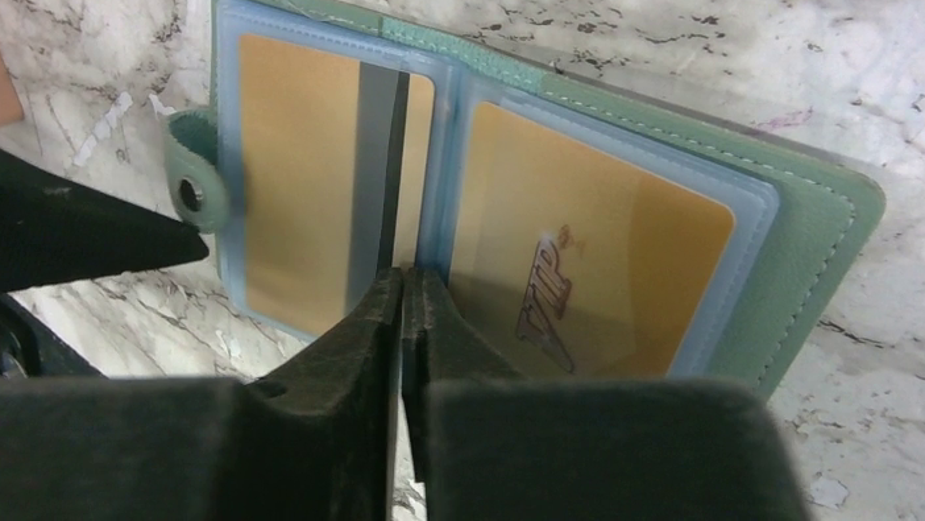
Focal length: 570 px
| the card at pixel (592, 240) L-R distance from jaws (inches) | 1.5 to the right |
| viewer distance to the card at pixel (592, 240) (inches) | 4.5 |
